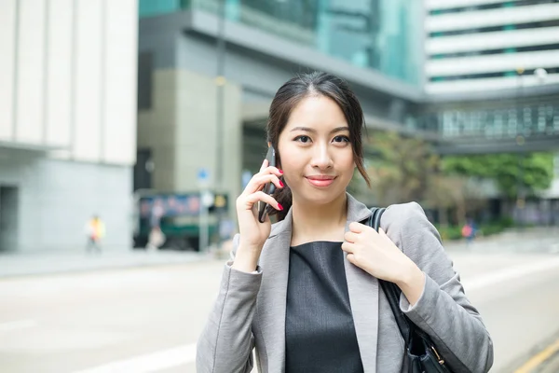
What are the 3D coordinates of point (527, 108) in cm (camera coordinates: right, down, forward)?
(1809, -567, 4819)

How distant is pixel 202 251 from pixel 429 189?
21393mm

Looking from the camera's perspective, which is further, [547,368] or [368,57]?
[368,57]

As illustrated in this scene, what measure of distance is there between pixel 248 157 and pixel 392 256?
38.5m

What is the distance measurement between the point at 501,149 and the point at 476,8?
1245 cm

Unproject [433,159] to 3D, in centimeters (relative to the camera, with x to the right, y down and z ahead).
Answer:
(982, -169, 4212)

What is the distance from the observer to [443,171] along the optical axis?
53.2 m

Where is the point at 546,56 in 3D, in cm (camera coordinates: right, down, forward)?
(699, -340, 1731)

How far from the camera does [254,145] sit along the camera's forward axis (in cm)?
4088

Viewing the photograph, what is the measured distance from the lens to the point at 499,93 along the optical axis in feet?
164

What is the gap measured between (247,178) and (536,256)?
39.0ft

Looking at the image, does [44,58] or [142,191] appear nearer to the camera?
[44,58]

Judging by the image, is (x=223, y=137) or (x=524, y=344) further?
(x=223, y=137)

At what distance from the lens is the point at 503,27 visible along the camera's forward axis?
2911 cm

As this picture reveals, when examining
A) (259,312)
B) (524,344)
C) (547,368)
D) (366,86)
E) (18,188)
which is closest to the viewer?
(259,312)

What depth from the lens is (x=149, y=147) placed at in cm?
3747

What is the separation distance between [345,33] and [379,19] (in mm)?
5587

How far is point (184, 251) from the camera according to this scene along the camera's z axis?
26.5m

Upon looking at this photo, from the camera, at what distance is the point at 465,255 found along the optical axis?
2600cm

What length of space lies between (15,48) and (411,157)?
25.7 meters

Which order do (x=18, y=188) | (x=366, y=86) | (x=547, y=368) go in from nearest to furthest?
1. (x=547, y=368)
2. (x=18, y=188)
3. (x=366, y=86)

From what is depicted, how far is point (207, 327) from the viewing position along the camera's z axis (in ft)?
6.42

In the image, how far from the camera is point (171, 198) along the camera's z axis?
87.8ft
